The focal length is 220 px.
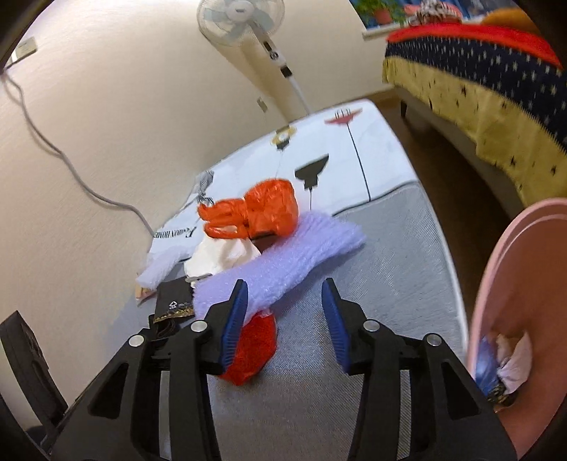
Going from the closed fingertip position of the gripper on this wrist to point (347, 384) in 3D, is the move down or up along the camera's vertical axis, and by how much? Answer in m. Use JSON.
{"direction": "down", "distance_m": 0.055}

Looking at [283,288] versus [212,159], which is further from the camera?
[212,159]

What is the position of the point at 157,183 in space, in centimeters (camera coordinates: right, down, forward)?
(-30.5, -12.1, 45.4)

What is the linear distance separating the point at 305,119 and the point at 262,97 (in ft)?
3.00

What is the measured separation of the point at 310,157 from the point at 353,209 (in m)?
0.15

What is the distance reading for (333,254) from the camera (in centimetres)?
16.1

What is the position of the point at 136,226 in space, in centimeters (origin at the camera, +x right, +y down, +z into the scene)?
(-31.2, -1.5, 38.7)

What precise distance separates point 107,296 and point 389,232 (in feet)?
1.48

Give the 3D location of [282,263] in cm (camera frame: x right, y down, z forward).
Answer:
(0.0, 2.3, 16.5)

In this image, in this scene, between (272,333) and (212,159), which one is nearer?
(272,333)

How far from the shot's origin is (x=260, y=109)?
107.1cm

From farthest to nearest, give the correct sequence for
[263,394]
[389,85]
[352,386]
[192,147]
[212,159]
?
[389,85]
[212,159]
[192,147]
[263,394]
[352,386]

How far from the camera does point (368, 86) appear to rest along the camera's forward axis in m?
1.11

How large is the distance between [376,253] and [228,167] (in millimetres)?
435

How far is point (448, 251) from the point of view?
4.75 inches

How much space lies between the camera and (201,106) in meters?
0.64

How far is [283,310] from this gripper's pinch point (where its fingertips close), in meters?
0.05

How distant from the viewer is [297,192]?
0.27 meters

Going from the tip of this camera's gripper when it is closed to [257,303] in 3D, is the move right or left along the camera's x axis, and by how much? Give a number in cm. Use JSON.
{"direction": "left", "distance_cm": 1.9}

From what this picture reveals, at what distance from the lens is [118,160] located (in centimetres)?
35.9

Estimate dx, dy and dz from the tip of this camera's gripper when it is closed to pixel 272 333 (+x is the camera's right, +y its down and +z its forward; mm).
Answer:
(-9, 39, 23)

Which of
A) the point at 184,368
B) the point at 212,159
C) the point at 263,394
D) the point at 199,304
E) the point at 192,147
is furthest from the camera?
the point at 212,159

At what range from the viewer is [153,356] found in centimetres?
6.3

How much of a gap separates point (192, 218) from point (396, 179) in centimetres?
37.0

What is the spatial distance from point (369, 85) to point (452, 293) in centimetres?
149.0

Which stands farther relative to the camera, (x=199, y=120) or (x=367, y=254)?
(x=199, y=120)

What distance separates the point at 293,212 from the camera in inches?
8.18
